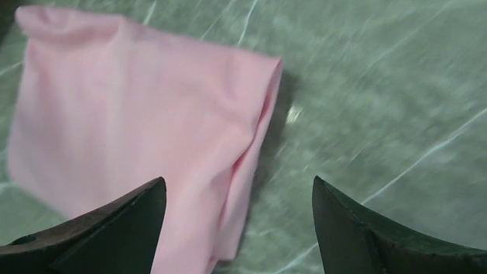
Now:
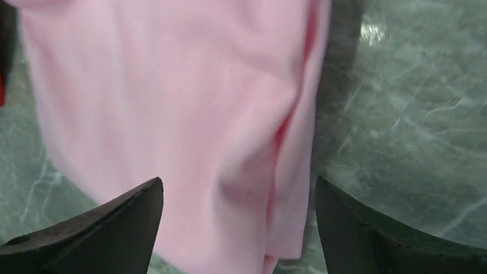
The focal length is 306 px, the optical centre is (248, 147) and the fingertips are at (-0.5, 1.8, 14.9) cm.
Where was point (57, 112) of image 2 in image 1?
[40, 128]
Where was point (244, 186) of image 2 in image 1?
[208, 197]
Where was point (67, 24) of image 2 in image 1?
[72, 60]
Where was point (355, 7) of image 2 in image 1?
[289, 96]
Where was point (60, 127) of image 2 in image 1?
[39, 141]
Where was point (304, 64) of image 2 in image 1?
[259, 123]
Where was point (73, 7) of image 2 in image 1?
[81, 50]
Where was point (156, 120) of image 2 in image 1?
[141, 145]
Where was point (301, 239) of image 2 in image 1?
[237, 245]
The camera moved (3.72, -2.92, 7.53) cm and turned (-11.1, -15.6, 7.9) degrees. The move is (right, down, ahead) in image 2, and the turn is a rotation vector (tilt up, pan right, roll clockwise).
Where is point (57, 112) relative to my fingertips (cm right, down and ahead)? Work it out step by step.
Same point in image 1: (40, 128)
Lens distortion: small
With the camera's turn undone = (40, 128) rotated by (11.1, 15.6, -7.9) degrees = (138, 94)
Disparity in x = 138 − 57 = 81 px
Pixels from centre = 138 − 248 = -110 px
Depth = (focal length × move right − pixels from centre × move ahead) ÷ disparity = (306 × 3.72 − (-110) × 7.53) ÷ 81 = (1138.32 − (-828.3)) ÷ 81 = 1966.62 ÷ 81 = 24.3 cm
Right of the camera ≈ -15.4 cm
Down from the camera ≈ -2.8 cm
Offset = (right, down, depth) − fingertips = (-15.4, -2.8, 24.3) − (-0.5, 1.8, 14.9) = (-14.9, -4.6, 9.4) cm
Is that point where the fingertips would close? no
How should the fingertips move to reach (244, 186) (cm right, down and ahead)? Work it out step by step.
Same point in image 1: (208, 197)
Lens distortion: small
With the camera's turn undone = (208, 197) rotated by (11.1, 15.6, -7.9) degrees = (295, 136)
Disparity in x = 295 − 244 = 51 px
Pixels from centre = 295 − 248 = 47 px
Depth = (focal length × move right − pixels from centre × move ahead) ÷ disparity = (306 × 3.72 − 47 × 7.53) ÷ 51 = (1138.32 − 353.91) ÷ 51 = 784.41 ÷ 51 = 15.4 cm
Right of the camera = (x − centre x) × depth ÷ focal length = (244 − 248) × 15.4 ÷ 306 = -0.2 cm
Down from the camera = (y − centre y) × depth ÷ focal length = (186 − 147) × 15.4 ÷ 306 = 2.0 cm
Offset = (right, down, depth) − fingertips = (-0.2, 2.0, 15.4) − (-0.5, 1.8, 14.9) = (0.3, 0.2, 0.5) cm
Is that point where the fingertips would close? yes
